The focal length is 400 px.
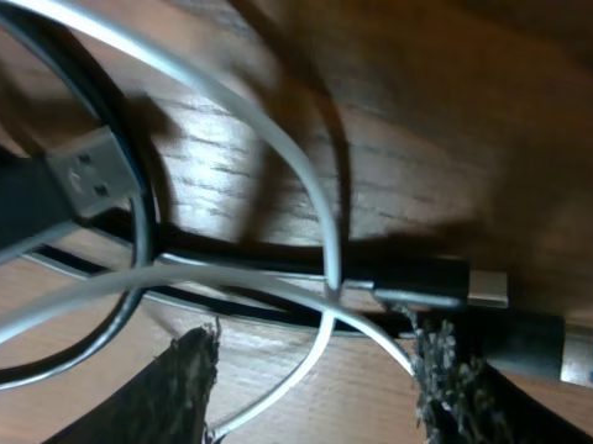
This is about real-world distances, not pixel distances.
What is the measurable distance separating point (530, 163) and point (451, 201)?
0.015 metres

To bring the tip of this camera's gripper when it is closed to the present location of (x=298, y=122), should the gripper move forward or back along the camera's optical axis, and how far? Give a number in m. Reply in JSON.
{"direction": "back", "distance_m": 0.022}

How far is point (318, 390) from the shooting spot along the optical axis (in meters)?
0.124

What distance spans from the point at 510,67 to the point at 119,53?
0.066m

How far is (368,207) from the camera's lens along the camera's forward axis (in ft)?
0.266

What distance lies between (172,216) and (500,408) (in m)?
0.073

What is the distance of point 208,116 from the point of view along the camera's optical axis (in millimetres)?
75

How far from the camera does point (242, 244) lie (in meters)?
0.093

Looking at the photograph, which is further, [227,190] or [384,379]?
[384,379]

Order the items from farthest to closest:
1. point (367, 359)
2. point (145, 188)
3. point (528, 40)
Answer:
point (367, 359) → point (145, 188) → point (528, 40)

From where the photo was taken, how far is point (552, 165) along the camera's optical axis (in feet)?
0.229

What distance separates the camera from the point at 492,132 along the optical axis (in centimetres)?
6.8

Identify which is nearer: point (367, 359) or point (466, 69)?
point (466, 69)

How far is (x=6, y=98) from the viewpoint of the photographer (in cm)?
7.9

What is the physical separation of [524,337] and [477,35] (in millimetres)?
66

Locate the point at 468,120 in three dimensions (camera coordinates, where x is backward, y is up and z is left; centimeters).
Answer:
(-6.8, 1.7, -3.0)

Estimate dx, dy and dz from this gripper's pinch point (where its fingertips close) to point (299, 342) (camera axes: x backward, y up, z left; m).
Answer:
(-0.016, 0.001, 0.001)

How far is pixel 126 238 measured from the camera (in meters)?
0.095

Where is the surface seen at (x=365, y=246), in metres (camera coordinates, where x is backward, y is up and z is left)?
(-0.087, -0.005, -0.015)

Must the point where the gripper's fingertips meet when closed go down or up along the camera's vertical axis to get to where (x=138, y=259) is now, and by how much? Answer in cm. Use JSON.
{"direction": "up", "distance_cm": 2.6}

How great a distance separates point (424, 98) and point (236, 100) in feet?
0.104

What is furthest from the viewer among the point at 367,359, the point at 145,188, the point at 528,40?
the point at 367,359

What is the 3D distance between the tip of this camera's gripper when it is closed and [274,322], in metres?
0.016

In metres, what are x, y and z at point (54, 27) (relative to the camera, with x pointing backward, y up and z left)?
(-0.070, 0.034, 0.042)

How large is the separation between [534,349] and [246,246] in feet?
0.228

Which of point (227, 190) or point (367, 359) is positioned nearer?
point (227, 190)

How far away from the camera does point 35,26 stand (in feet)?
0.228
